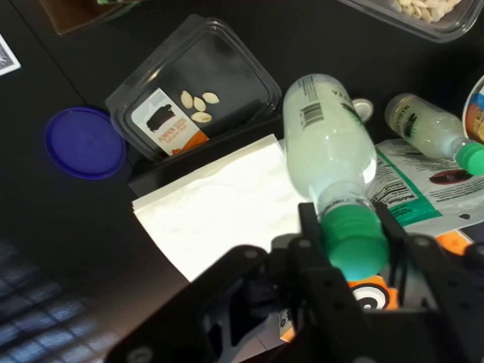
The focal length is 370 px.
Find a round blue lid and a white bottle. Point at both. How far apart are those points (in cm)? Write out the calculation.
Round blue lid: at (85, 144), depth: about 42.4 cm
White bottle: at (331, 158), depth: about 18.8 cm
Gap across the image: about 25.0 cm
Depth gap = 42.4 - 18.8 = 23.6 cm
Distance = sqrt(gap across the image^2 + depth gap^2) = sqrt(25.0^2 + 23.6^2) = 34.4 cm
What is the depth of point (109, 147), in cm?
42.9
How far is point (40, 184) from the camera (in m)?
0.443
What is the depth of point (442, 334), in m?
0.086
